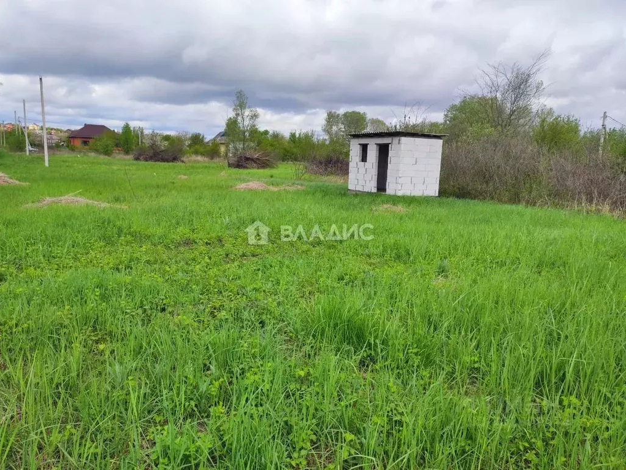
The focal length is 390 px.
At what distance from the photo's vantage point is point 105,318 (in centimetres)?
324

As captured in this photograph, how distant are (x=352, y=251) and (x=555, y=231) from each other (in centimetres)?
425

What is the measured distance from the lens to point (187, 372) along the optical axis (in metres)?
2.41

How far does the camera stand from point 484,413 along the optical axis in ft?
6.89

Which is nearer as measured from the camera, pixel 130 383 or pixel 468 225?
pixel 130 383

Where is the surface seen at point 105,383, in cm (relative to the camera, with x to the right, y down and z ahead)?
(-126, 90, 237)

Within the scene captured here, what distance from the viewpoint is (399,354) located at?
2741 mm

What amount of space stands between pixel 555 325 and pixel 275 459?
8.42ft

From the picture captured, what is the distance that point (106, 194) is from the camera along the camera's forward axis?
1104 cm

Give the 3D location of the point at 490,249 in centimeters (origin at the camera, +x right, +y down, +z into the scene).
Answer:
(270, 22, 594)

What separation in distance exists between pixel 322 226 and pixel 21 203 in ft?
23.0

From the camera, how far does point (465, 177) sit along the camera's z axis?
1529 centimetres

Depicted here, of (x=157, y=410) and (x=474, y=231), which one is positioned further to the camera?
(x=474, y=231)

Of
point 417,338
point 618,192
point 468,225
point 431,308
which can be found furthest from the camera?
point 618,192

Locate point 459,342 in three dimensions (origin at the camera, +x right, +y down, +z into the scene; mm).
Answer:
(1067, 779, 2850)

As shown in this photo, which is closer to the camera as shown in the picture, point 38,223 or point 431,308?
point 431,308

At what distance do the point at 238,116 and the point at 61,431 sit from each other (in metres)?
36.4

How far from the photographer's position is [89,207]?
8.30 m

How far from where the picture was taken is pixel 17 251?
16.9 ft

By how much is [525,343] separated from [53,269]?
16.2 ft

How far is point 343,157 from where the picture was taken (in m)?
23.9

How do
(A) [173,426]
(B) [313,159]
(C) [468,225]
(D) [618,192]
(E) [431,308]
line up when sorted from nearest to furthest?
(A) [173,426] < (E) [431,308] < (C) [468,225] < (D) [618,192] < (B) [313,159]

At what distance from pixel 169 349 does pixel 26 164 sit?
966 inches
